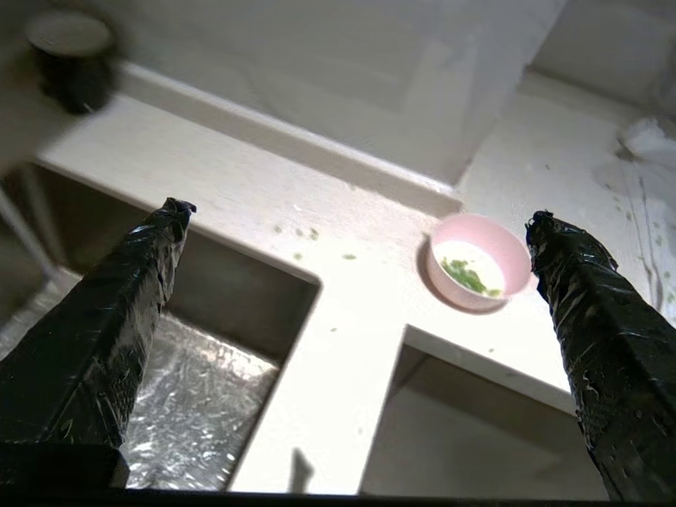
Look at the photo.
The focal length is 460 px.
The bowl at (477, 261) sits 0.606 m from the camera.
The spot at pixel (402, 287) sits 0.549 m from the camera.
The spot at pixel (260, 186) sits 0.592 m from the camera.
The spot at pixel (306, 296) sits 0.537 m from the camera.
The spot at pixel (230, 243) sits 0.525 m from the camera.
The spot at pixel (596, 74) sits 0.833 m from the camera.
